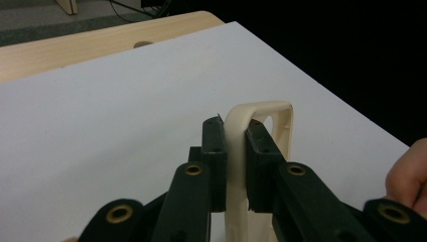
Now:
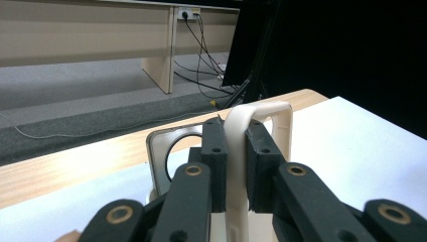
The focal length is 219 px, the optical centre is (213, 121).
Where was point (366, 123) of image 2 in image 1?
[252, 56]
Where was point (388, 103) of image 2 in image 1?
[305, 32]
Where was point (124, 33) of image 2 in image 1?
out of view
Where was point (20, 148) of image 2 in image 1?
out of view
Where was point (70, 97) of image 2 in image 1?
out of view
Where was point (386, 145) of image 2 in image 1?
[263, 83]
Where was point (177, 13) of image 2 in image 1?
out of view
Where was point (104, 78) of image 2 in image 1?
out of view
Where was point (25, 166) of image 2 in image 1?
out of view
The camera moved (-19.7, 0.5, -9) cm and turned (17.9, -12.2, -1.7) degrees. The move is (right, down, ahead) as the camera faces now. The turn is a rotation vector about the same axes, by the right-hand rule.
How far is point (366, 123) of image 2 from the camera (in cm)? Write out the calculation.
Same point in image 1: (252, 56)
Lens distortion: small
Corrected for the turn = (252, 56) rotated by (-17.9, 12.2, 1.7) degrees = (301, 127)
Shift in x = 301 - 366 = -65 px
Pixels from centre = 301 - 213 = 88 px
Depth = (focal length × move right - pixels from centre × move ahead) / shift = (219 × (-19.7) - 88 × (-9)) / (-65) = (-4314.3 - (-792)) / (-65) = -3522.3 / (-65) = 54.2 cm
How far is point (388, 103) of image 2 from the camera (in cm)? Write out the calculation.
Same point in image 1: (305, 32)
Lens distortion: small
Corrected for the turn = (305, 32) rotated by (-17.9, 12.2, 1.7) degrees = (358, 103)
Shift in x = 358 - 388 = -30 px
Pixels from centre = 358 - 213 = 145 px
Depth = (focal length × move right - pixels from centre × move ahead) / shift = (219 × (-19.7) - 145 × (-9)) / (-30) = (-4314.3 - (-1305)) / (-30) = -3009.3 / (-30) = 100.3 cm
